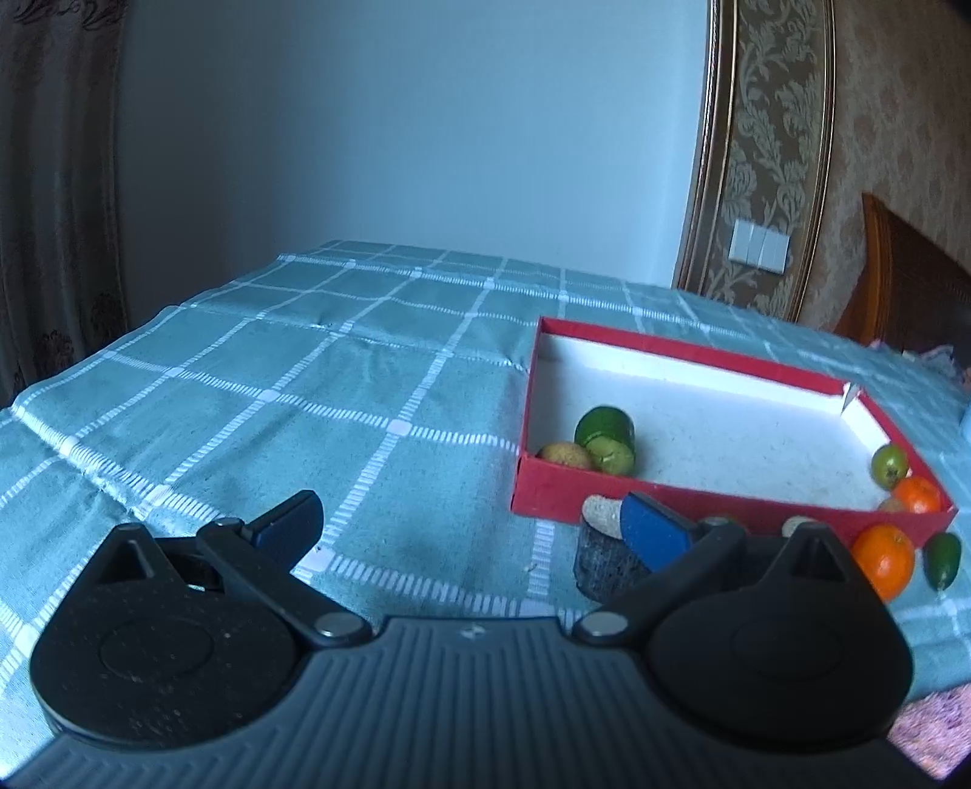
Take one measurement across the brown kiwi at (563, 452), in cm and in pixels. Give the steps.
Physical size: about 2.4 cm
Endpoints: (542, 448), (590, 459)
Size in pixels = sqrt((590 - 542)^2 + (459 - 448)^2) = 49 px
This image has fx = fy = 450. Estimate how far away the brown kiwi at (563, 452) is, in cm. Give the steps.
Distance = focal length * physical size / size in pixels = 450 * 2.4 / 49 = 22.0 cm
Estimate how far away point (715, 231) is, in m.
0.80
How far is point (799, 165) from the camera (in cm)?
74.1
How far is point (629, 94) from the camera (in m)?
0.74
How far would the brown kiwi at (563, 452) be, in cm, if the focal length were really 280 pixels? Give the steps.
Distance = focal length * physical size / size in pixels = 280 * 2.4 / 49 = 13.7 cm
